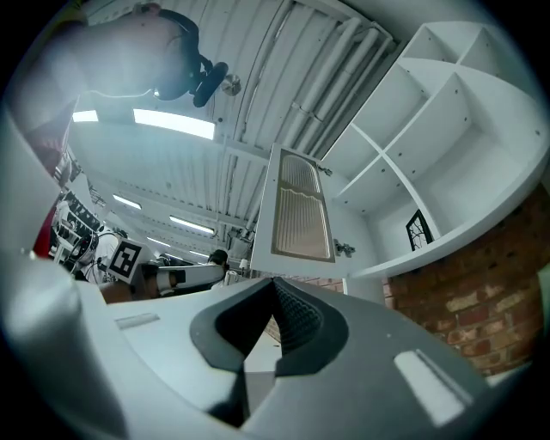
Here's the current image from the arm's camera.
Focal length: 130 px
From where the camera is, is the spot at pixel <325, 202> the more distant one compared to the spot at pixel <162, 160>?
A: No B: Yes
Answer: A
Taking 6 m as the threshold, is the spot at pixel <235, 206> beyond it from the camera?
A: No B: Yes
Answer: A
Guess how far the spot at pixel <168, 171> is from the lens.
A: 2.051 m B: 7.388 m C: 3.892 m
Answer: A
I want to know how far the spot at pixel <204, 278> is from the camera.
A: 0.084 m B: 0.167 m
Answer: B
